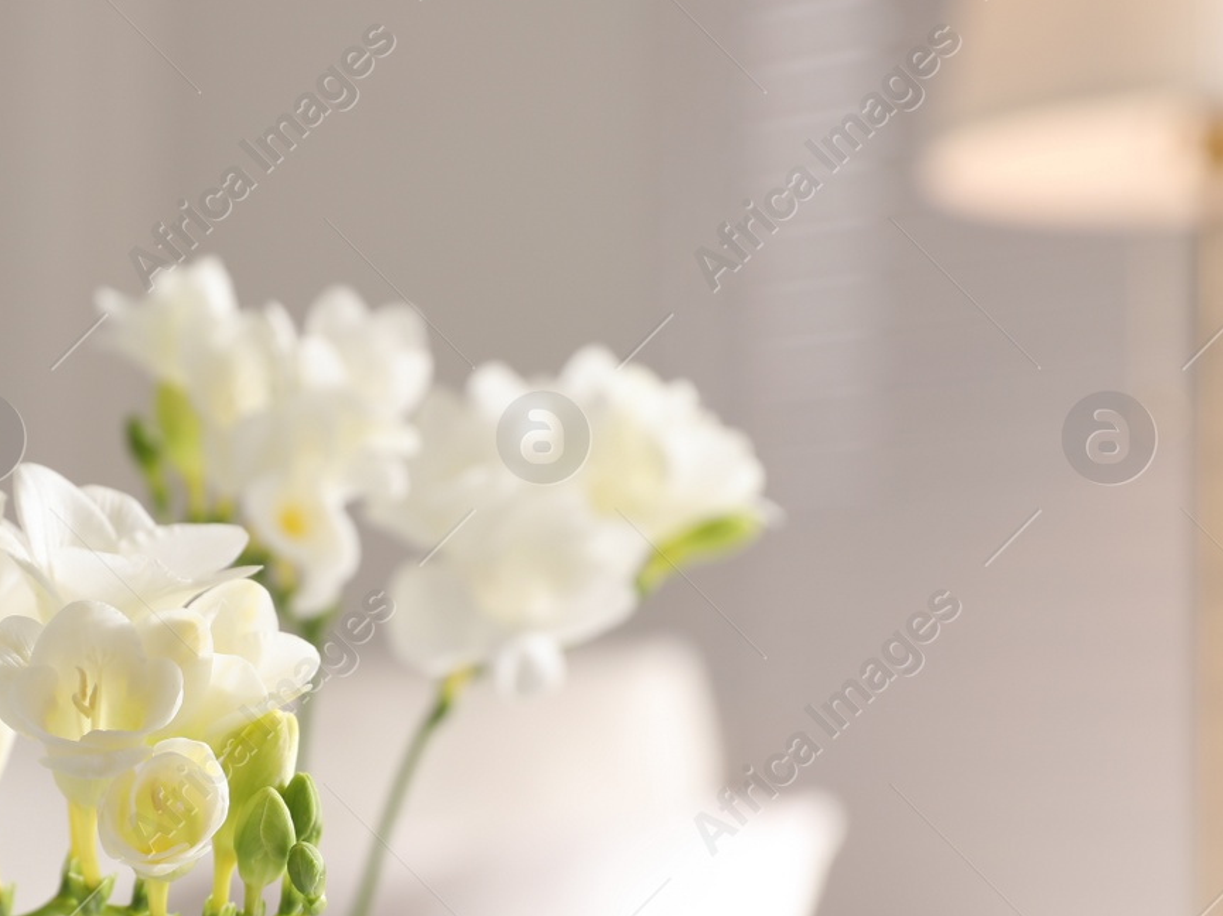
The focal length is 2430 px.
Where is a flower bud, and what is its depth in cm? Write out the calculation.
Position in the image: (166, 809)
Endpoints: (125, 861), (205, 748)
Apparent span = sqrt((205 - 125)**2 + (861 - 748)**2) = 138 px
Actual span ~ 2.2 cm
Distance from the camera = focal length * actual span / apparent span = 2430 * 2.2 / 138 = 38.7 cm
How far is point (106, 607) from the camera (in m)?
0.380
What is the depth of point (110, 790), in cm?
38.3
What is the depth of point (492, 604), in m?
0.540
